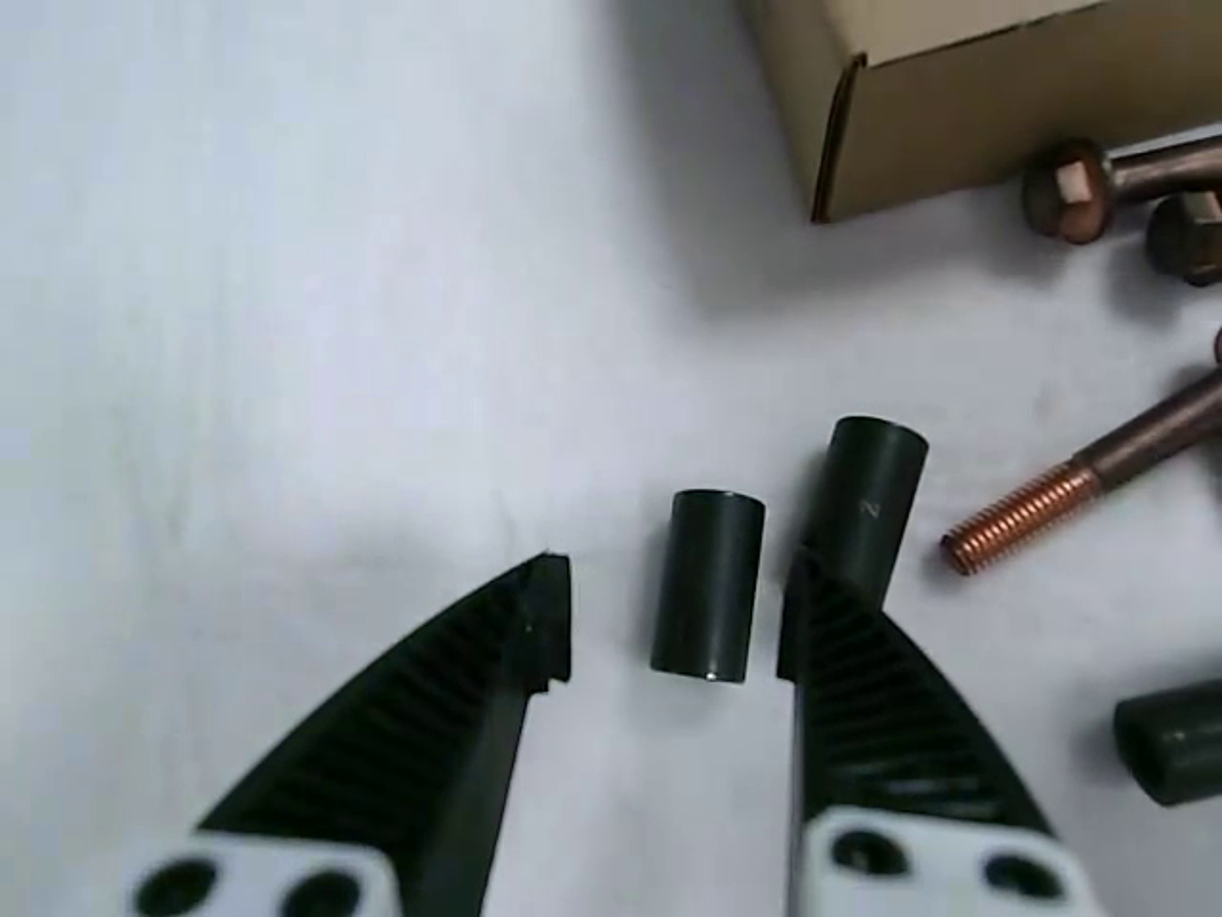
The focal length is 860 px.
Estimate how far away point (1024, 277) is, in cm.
17.6
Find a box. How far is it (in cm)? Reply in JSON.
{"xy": [955, 96], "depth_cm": 15.1}
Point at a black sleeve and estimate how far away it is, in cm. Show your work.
Position in the image: (709, 583)
Edge pixels: (696, 677), (721, 491)
Span in pixels = √((721 − 696)² + (677 − 491)²) = 188 px
Physical span ≈ 3.3 cm
Distance = focal length × physical span / span in pixels = 860 × 3.3 / 188 = 15.1 cm
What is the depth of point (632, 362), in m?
0.181
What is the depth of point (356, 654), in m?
0.173
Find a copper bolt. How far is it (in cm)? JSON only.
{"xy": [1089, 480], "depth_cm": 15.7}
